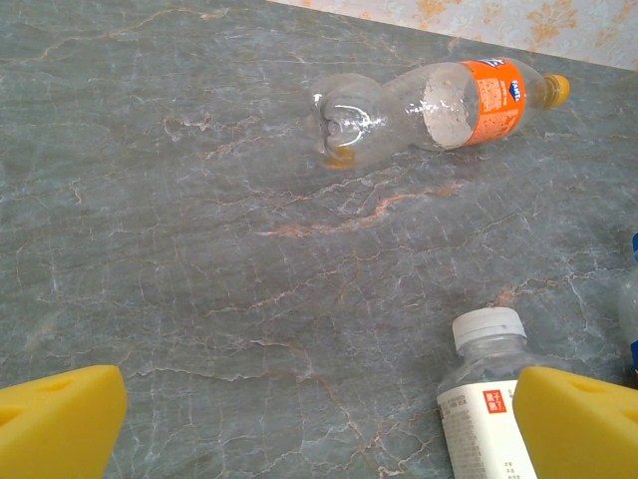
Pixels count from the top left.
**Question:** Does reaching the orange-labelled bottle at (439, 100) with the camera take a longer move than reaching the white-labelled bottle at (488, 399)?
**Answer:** yes

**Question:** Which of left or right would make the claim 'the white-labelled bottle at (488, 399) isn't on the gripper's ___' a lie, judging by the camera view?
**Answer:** right

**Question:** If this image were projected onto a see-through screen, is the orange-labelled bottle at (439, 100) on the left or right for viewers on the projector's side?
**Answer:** right

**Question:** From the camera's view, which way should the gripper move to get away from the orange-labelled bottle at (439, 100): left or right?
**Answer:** left

